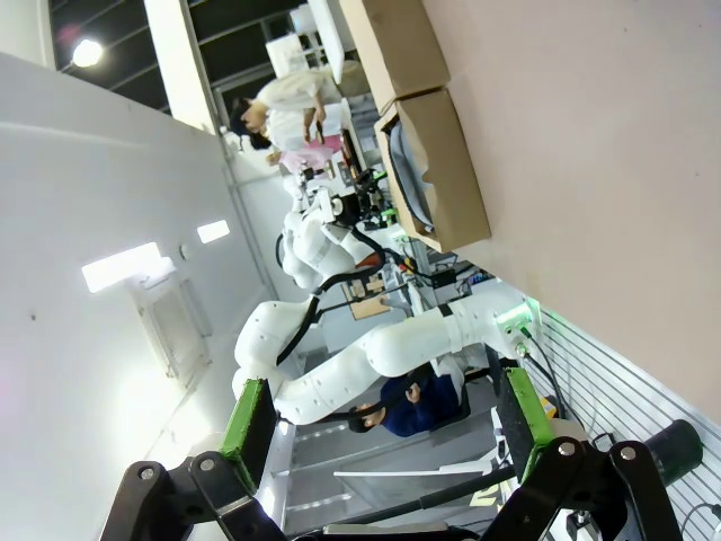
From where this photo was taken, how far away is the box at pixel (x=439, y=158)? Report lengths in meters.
0.582
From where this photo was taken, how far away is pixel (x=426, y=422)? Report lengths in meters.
2.800
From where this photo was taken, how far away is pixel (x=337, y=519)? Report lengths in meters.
3.088
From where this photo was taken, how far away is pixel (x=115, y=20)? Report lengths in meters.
4.807
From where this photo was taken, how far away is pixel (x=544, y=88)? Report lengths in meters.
0.326
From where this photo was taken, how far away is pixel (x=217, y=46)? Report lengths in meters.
5.460
